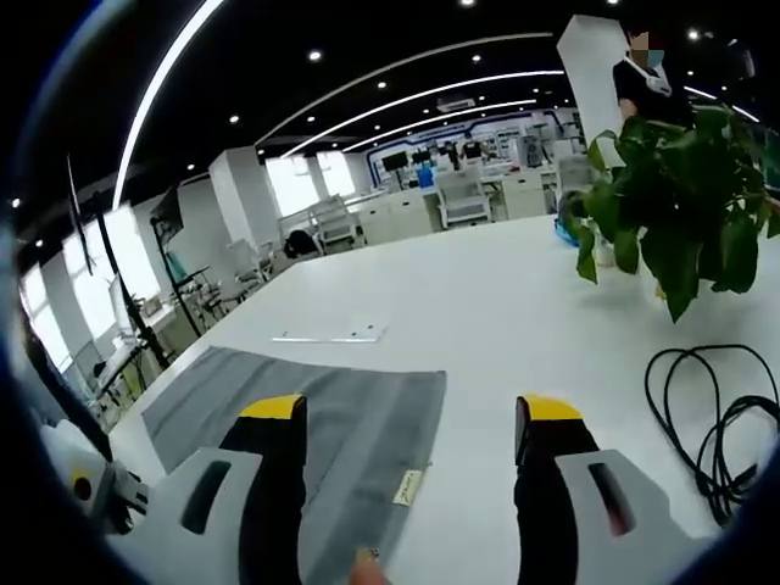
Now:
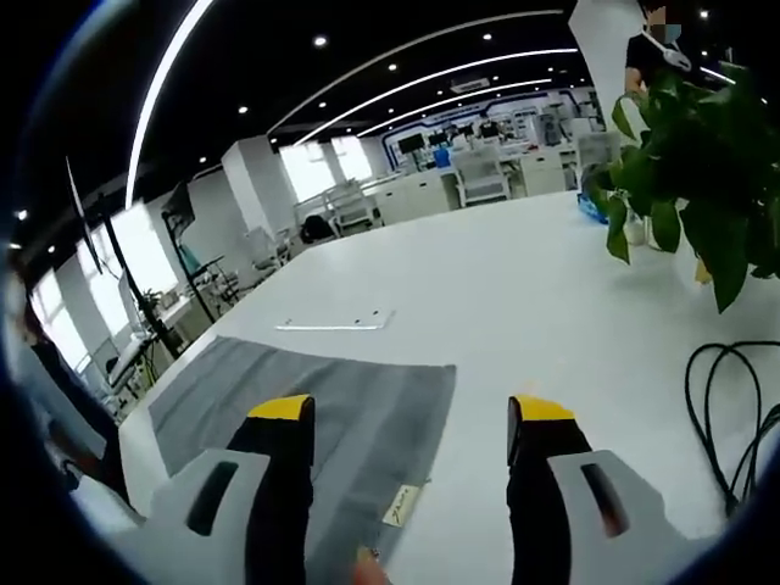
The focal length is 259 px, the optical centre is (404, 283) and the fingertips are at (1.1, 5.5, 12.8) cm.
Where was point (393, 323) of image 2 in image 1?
[387, 336]
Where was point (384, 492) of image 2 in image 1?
[384, 493]
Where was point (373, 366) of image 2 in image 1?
[372, 374]
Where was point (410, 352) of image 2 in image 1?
[404, 362]
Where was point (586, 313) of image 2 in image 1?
[557, 326]
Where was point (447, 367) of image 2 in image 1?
[439, 372]
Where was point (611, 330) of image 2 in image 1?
[579, 340]
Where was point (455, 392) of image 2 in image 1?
[447, 394]
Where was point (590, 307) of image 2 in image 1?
[561, 321]
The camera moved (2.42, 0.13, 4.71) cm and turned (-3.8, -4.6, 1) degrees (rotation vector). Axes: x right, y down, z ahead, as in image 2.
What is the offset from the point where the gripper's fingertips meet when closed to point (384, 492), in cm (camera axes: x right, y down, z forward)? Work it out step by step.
Same point in image 1: (384, 493)
Lens distortion: too large to triangulate
Estimated depth ≈ 16.5 cm
Right of the camera ≈ -1.7 cm
Down from the camera ≈ 17.9 cm
From the fingertips = (right, down, depth) - fingertips = (-1.7, 17.9, 16.5) - (1.1, 5.5, 12.8) = (-2.8, 12.4, 3.7) cm
Would the fingertips close on that exact spot? no
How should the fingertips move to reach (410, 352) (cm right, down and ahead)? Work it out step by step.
Same point in image 1: (404, 362)
Lens distortion: small
Without the rotation = (404, 362) rotated by (3.8, 4.6, -1) degrees = (426, 344)
Disparity in x = 426 - 410 = 16 px
Pixels from centre = 426 - 404 = 22 px
Depth = (focal length · move right - pixels from centre · move ahead) / disparity = (259 · 2.42 - 22 · 4.71) / 16 = (626.78 - 103.62) / 16 = 523.16 / 16 = 32.7 cm
Right of the camera ≈ 0.7 cm
Down from the camera ≈ 9.1 cm
From the fingertips = (right, down, depth) - fingertips = (0.7, 9.1, 32.7) - (1.1, 5.5, 12.8) = (-0.4, 3.6, 19.9) cm
Would the fingertips close on that exact spot? no
